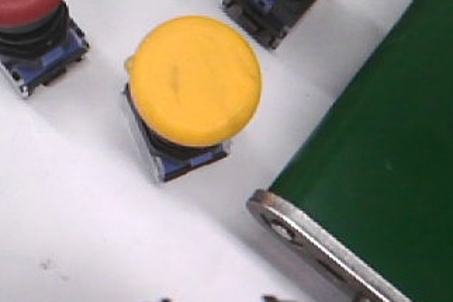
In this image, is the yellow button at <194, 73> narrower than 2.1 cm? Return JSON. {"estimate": false}
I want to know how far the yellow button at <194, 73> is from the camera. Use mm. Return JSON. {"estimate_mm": 196}
